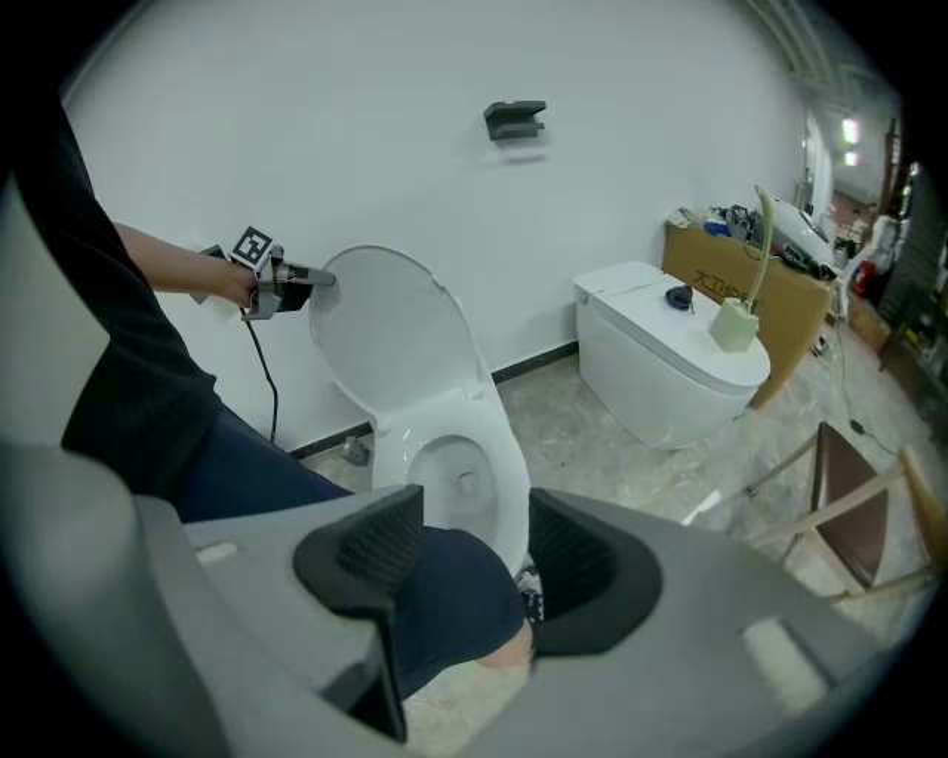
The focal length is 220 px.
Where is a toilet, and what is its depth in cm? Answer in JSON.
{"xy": [393, 338], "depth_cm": 53.2}
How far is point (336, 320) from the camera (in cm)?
42.7
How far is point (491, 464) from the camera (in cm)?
44.7
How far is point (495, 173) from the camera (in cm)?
59.0
